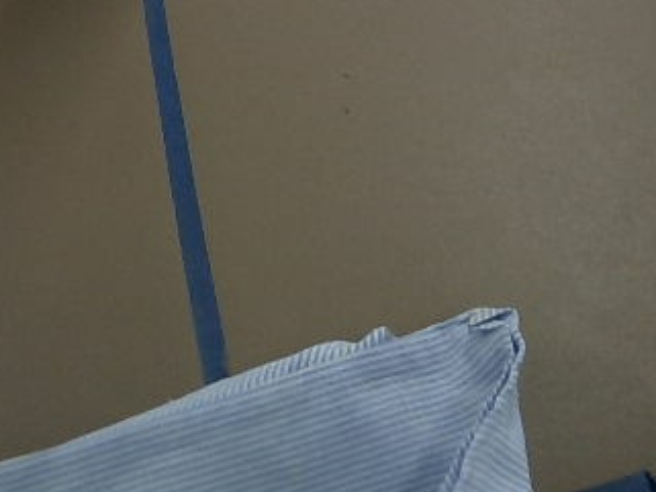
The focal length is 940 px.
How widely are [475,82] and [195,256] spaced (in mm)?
138

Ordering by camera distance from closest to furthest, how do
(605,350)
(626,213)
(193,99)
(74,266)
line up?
(605,350) → (626,213) → (74,266) → (193,99)

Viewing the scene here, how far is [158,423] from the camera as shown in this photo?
318 mm

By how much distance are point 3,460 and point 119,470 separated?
0.044m

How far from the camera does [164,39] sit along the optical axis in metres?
0.447

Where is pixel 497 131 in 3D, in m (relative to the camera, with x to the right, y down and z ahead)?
(0.069, -0.046, 0.379)

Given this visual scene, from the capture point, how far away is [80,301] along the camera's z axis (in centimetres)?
36.9

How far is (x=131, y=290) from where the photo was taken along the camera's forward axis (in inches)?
14.49

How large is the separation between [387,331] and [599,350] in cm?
7.2

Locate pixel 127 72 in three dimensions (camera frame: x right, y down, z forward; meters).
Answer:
(-0.092, -0.080, 0.439)

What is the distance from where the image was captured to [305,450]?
0.296 m

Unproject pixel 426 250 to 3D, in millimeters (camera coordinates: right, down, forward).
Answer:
(37, 1, 352)

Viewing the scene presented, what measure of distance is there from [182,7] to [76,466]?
236 mm

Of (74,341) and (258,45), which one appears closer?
(74,341)

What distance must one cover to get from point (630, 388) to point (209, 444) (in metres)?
0.138

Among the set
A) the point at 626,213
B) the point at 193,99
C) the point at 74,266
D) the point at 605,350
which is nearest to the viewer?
the point at 605,350

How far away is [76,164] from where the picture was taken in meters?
0.412

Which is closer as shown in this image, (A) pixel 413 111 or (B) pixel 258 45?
(A) pixel 413 111

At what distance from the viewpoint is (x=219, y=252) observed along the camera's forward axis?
370mm

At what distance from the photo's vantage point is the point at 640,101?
0.374 meters

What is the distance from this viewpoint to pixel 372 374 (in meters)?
0.302

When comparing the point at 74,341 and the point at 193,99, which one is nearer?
the point at 74,341

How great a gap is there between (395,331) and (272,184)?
3.54 inches
